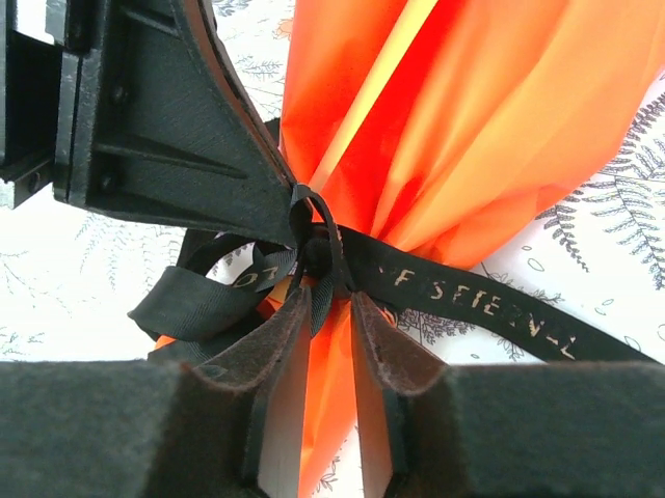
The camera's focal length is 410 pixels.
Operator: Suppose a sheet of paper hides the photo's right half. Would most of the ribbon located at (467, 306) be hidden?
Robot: yes
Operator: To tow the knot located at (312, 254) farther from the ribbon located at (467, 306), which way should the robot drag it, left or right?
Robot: left
